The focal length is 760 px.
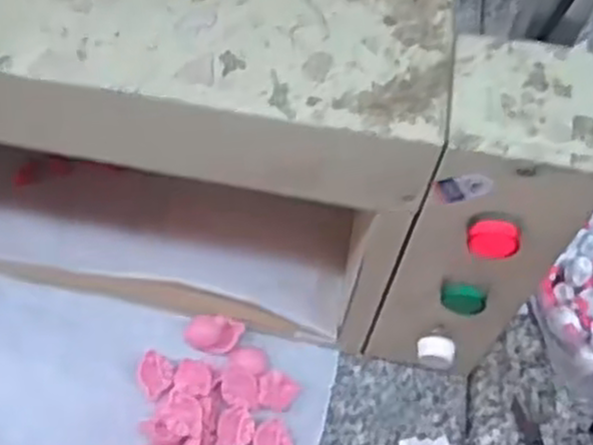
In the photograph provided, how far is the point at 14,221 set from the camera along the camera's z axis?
638 mm

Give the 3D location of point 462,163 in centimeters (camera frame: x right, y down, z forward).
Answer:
(8.3, -3.1, 40.7)

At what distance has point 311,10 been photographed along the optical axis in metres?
0.439

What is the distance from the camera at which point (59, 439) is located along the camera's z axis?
57.9 centimetres

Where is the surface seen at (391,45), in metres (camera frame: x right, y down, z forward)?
(0.050, -0.099, 0.429)

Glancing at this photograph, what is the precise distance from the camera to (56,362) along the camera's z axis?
60.2 centimetres

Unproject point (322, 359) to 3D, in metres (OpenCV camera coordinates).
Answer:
(0.017, 0.111, 0.632)

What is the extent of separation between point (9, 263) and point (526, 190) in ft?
1.417

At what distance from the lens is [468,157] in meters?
0.403

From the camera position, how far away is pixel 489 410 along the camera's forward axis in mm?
632

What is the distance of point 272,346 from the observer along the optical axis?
24.98 inches

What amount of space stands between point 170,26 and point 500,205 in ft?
0.685

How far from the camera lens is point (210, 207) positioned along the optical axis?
64.1 centimetres

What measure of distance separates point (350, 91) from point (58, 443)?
36.4cm

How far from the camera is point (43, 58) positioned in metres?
0.410

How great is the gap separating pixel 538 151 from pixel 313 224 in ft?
0.784

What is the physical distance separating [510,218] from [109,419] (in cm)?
34.7

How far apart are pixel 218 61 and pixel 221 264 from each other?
264 millimetres
